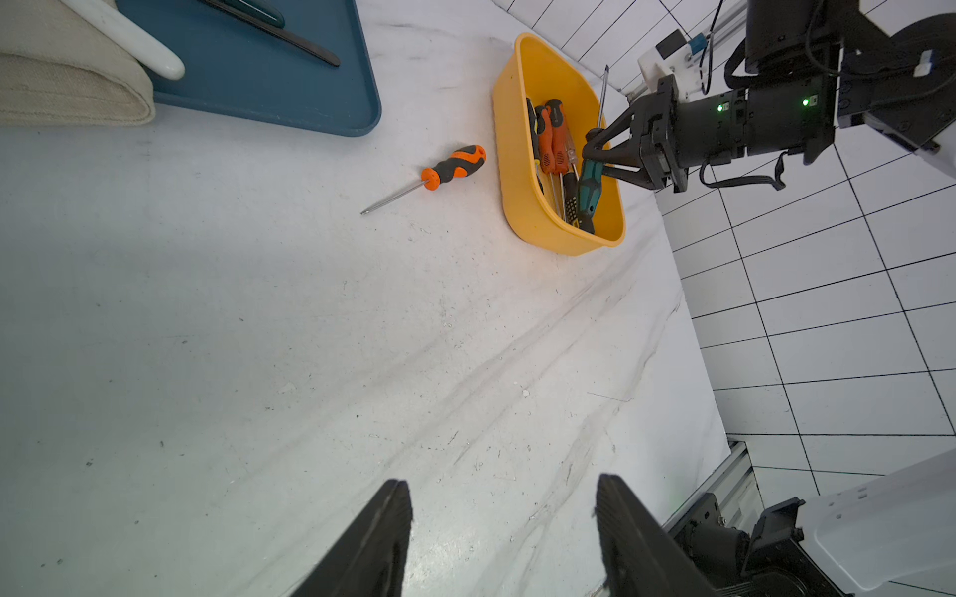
Relative to my gripper, is the teal-handled screwdriver at (588, 189) on the left or the right? Reply in plain English. To grasp the teal-handled screwdriver at (588, 189), the jaws have to slide right.
How much more forward travel do the fingers need to be level with the teal-handled screwdriver at (588, 189)? Reply in plain English. The teal-handled screwdriver at (588, 189) lies ahead of the gripper tips, along the gripper axis, by 33.2 cm.
Tell me the up/down offset of the teal-handled screwdriver at (588, 189) relative to the end effector's line of sight in the wrist image. Reply in plain English. On the wrist cam picture, the teal-handled screwdriver at (588, 189) is away from where the fingers aim, vertically, by 2.0 cm up.
